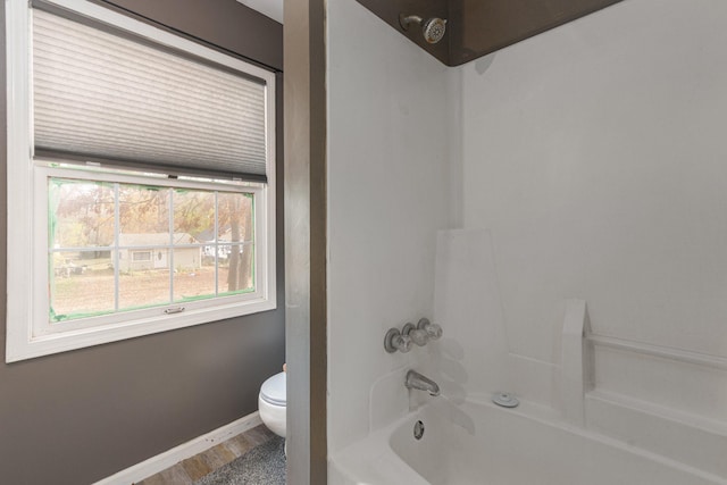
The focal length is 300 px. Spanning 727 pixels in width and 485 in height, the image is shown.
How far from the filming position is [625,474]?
1.00m

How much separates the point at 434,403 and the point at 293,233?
957 millimetres

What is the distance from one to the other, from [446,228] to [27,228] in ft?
5.98

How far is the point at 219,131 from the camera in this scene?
185cm

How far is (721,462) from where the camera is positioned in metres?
0.90

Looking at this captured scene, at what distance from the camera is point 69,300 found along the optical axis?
145 cm

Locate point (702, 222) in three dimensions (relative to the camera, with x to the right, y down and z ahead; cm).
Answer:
(105, -6, 94)

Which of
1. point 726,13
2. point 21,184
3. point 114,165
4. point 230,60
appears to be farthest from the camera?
point 230,60

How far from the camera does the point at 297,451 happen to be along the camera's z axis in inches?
36.8

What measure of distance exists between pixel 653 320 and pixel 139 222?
2313 mm

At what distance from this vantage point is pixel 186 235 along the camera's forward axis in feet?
5.97

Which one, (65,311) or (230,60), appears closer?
(65,311)

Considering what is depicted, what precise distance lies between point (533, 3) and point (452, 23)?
0.35m

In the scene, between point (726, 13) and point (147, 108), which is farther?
point (147, 108)

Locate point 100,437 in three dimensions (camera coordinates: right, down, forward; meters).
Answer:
(-1.24, 0.92, 1.44)

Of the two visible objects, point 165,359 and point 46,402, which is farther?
point 165,359

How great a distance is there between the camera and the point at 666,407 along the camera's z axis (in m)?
1.00

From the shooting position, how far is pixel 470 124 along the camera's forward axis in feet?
4.65

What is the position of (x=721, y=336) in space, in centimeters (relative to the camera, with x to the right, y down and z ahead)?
(109, 29, 92)

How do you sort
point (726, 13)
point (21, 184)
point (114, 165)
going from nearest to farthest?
point (726, 13), point (21, 184), point (114, 165)

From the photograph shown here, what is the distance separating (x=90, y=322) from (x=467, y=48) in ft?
7.27

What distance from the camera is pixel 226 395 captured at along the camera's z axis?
6.11ft

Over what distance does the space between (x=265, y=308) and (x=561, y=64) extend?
6.66 feet
